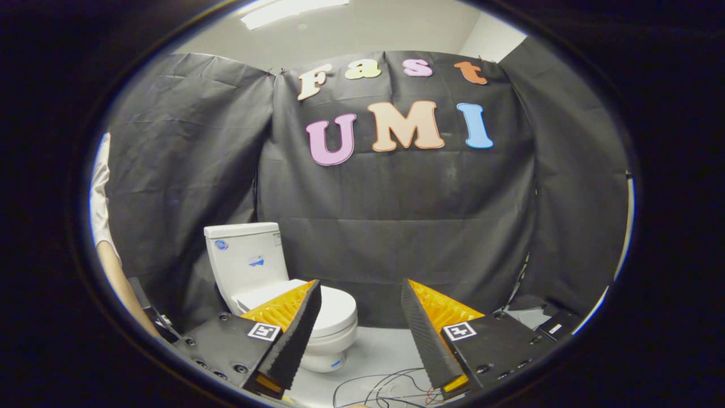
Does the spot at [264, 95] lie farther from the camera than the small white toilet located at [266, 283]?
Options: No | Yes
Yes
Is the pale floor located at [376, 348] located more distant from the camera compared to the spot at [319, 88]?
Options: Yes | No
No
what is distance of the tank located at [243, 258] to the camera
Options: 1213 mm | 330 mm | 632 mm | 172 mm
632 mm
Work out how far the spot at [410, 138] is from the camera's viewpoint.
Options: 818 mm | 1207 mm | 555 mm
818 mm
